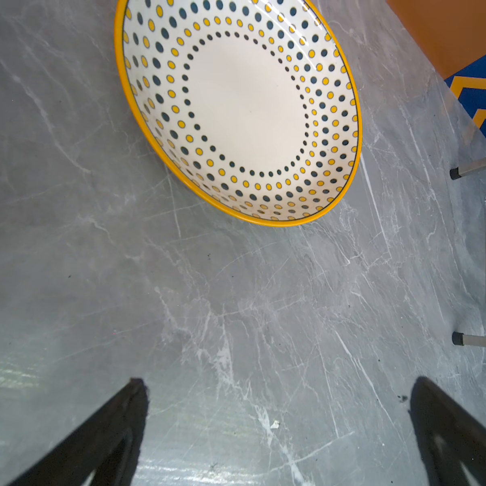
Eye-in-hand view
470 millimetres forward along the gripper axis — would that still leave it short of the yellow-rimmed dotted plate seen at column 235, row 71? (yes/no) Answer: no
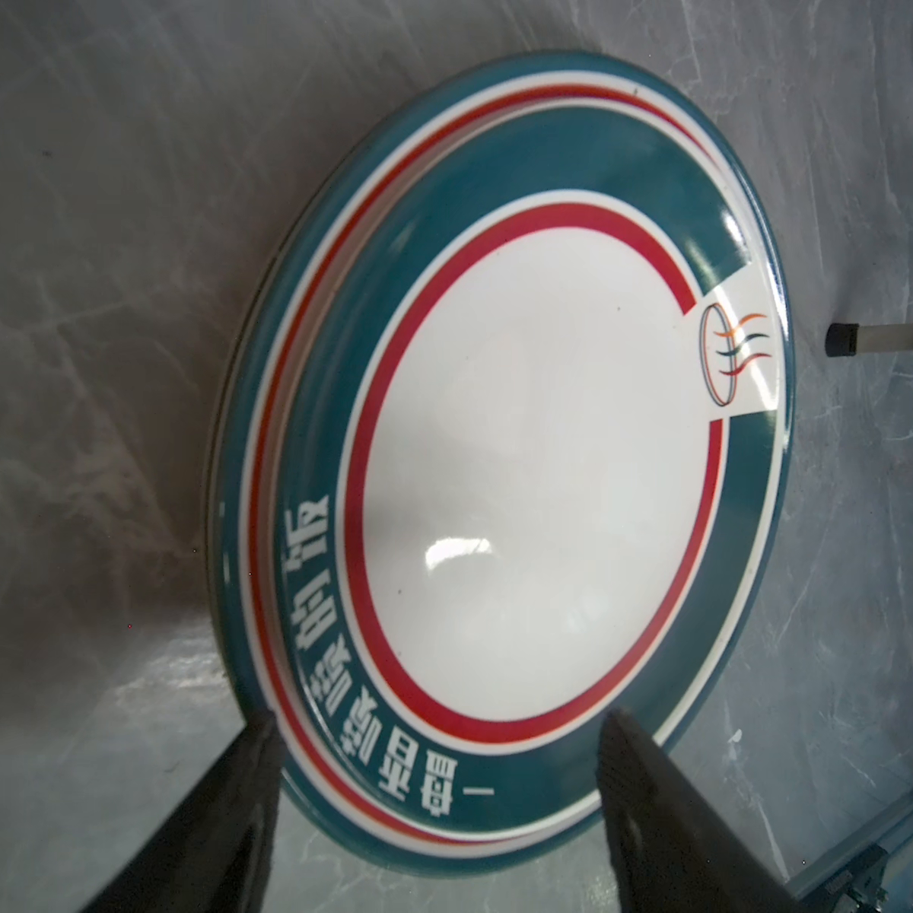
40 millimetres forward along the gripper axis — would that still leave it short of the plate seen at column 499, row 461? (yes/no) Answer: yes
